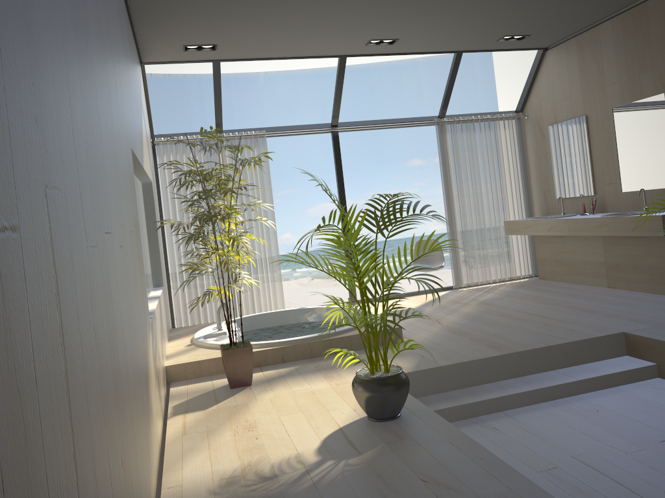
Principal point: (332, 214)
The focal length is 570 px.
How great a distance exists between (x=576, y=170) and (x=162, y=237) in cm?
464

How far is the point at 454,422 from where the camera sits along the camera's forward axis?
3.48 metres

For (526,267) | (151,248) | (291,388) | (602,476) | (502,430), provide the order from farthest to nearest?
(526,267)
(151,248)
(291,388)
(502,430)
(602,476)

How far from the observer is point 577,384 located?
372cm

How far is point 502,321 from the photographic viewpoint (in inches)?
194

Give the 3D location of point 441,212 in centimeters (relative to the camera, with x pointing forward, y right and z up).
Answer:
(1725, 328, 7)

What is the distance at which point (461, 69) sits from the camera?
1720cm

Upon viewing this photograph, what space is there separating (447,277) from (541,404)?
1382 centimetres

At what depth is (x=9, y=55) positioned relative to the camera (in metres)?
0.88

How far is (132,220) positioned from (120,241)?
63cm

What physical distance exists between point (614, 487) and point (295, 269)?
14.6m

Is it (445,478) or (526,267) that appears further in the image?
(526,267)

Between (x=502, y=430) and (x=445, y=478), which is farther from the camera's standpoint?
(x=502, y=430)

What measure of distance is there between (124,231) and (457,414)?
7.56ft

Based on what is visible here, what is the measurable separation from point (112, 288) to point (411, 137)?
1603 cm

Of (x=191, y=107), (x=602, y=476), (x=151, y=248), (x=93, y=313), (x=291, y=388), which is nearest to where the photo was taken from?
(x=93, y=313)

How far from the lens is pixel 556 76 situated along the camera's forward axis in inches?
262

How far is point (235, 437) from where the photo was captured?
2910 millimetres

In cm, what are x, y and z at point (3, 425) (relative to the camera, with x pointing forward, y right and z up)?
(67, -38, -25)

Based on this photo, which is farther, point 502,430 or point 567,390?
point 567,390

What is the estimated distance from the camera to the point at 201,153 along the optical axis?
627cm

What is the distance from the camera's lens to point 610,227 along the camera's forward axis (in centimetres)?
531

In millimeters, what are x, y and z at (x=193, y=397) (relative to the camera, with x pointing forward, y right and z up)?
(3685, -889, -1176)
